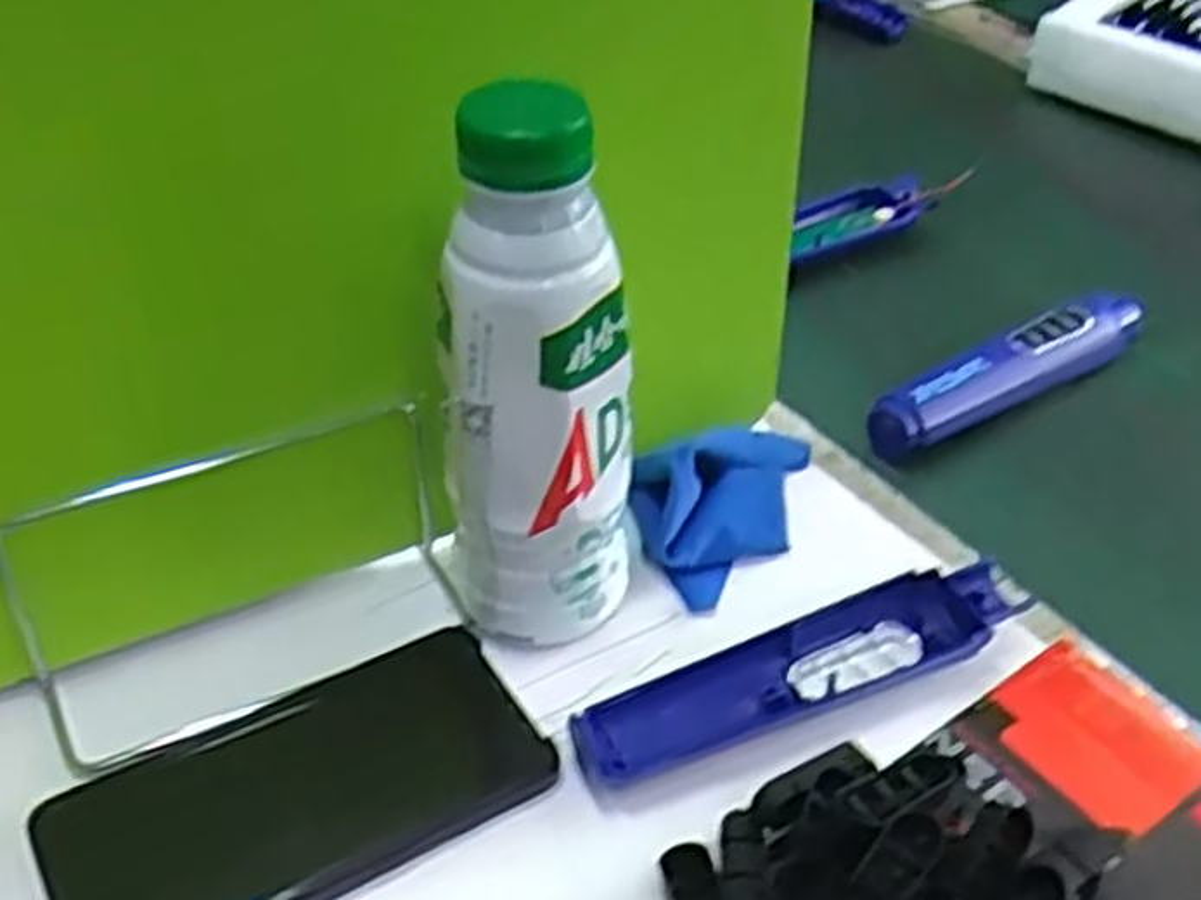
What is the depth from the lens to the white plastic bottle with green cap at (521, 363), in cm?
41.7
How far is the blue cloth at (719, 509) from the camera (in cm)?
51.2
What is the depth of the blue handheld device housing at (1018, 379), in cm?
60.4
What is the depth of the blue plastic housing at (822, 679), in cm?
44.8
